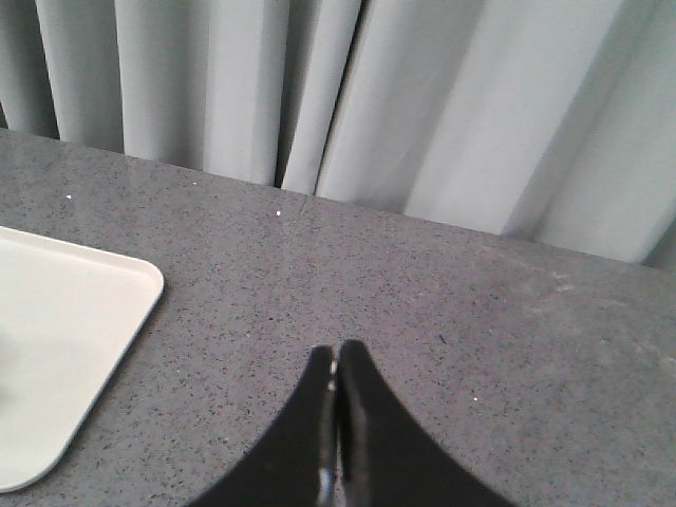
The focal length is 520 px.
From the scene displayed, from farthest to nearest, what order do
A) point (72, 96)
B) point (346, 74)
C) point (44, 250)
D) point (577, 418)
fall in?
point (72, 96) → point (346, 74) → point (44, 250) → point (577, 418)

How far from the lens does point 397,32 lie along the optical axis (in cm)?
51.7

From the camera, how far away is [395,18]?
50.8cm

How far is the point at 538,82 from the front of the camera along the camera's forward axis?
0.538 metres

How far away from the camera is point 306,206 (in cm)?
62.3

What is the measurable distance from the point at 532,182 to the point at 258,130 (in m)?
0.322

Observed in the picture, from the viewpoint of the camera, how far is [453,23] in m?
0.537

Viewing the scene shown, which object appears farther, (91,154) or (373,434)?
(91,154)

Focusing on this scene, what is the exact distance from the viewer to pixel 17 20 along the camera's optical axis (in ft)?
1.931

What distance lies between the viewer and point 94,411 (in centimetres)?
38.2

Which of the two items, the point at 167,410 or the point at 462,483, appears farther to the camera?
the point at 167,410

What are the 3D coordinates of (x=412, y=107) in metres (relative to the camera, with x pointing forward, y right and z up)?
(0.591, 0.088, 0.152)

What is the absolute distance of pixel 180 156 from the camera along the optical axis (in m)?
0.676

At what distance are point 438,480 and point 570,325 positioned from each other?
0.531 m

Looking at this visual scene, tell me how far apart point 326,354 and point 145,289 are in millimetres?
404

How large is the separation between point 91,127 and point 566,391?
2.036 feet

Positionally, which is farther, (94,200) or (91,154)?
(91,154)

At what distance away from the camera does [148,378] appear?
410 mm

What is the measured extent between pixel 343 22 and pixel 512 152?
0.769 feet

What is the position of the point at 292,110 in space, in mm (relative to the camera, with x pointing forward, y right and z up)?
(603, -49, 152)

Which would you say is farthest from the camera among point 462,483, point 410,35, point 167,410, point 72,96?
point 72,96

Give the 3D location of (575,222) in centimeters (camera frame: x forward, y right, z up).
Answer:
(66.3, 30.4, 2.4)

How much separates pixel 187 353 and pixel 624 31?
503 mm
